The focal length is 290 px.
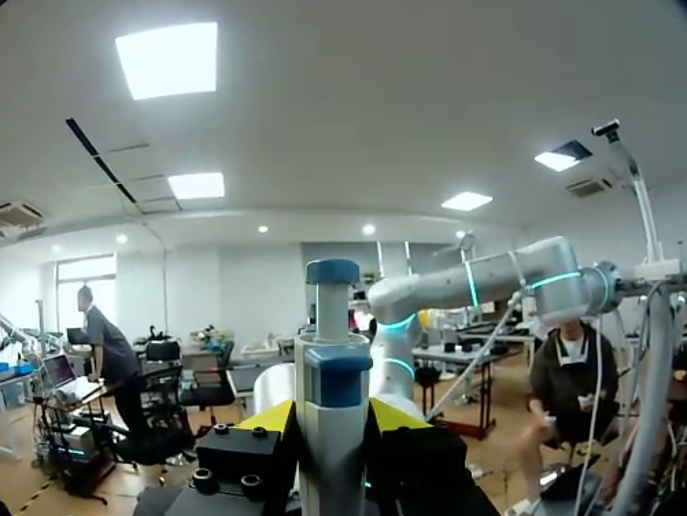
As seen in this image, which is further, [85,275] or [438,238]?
[438,238]

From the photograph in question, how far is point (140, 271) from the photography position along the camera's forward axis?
14.322 ft

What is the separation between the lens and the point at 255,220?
4.04 m

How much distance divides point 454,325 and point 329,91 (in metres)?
4.24

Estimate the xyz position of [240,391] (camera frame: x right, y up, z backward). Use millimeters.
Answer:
(-624, -802, -1554)

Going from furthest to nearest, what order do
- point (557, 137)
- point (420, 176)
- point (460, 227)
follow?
point (460, 227)
point (420, 176)
point (557, 137)

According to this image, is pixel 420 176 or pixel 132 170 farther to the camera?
pixel 420 176

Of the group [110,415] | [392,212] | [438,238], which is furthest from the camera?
[438,238]

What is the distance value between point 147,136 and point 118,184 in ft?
3.13

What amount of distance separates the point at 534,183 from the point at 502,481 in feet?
12.21

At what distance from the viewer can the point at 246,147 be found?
94.92 inches

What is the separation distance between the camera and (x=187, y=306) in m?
4.51

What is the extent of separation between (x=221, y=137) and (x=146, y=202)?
159.4cm

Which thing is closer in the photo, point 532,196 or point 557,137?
point 557,137

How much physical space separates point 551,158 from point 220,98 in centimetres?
335.2

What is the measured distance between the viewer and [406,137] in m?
2.54

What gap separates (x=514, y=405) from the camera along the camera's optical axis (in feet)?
8.02

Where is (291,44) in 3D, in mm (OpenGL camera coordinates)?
(-280, 1269, -1354)

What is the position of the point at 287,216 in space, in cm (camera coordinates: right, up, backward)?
(-79.6, 60.8, -409.9)

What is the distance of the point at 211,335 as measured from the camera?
366.0cm

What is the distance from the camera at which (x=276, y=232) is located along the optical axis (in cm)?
480.1

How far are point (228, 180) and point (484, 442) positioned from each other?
3562 millimetres

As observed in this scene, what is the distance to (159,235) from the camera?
3.90 metres
